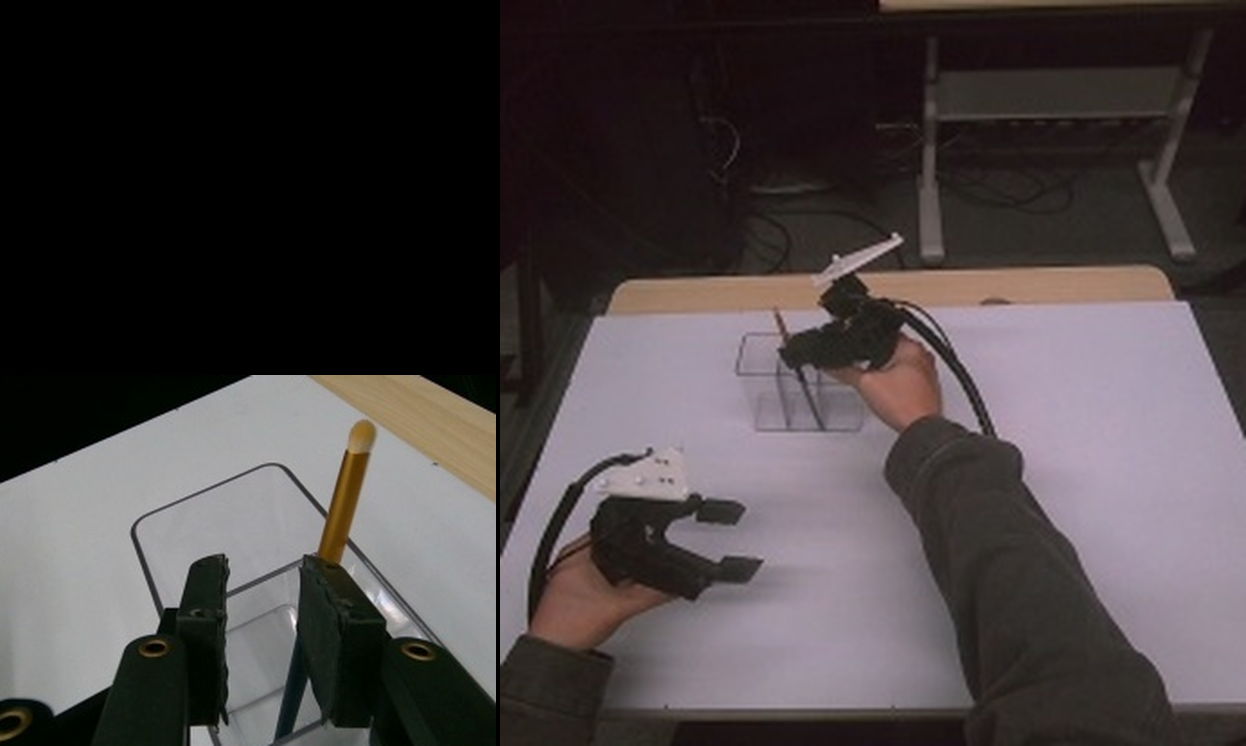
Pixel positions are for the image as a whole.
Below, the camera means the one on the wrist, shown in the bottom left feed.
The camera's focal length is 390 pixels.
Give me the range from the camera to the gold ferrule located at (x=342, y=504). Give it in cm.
It's about 11.2 cm away.
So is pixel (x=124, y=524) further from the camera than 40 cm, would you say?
no
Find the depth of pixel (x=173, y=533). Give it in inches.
Roughly 5.7 in.
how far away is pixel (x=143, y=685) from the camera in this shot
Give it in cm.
Maybe 5.9 cm.
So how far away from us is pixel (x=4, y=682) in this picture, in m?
Around 0.222 m.
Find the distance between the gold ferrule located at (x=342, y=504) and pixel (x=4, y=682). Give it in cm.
Roughly 22.2 cm in a straight line.
